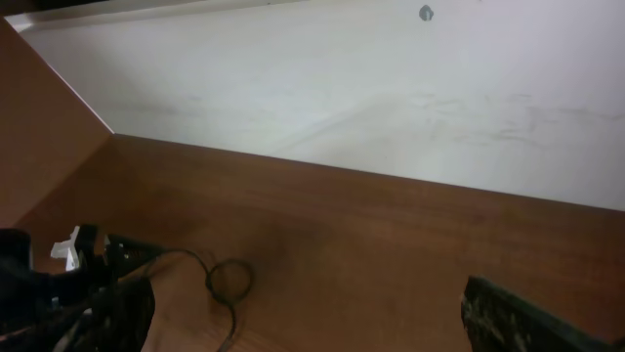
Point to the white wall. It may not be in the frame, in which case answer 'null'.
[322, 88]
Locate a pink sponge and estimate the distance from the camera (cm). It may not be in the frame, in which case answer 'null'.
null
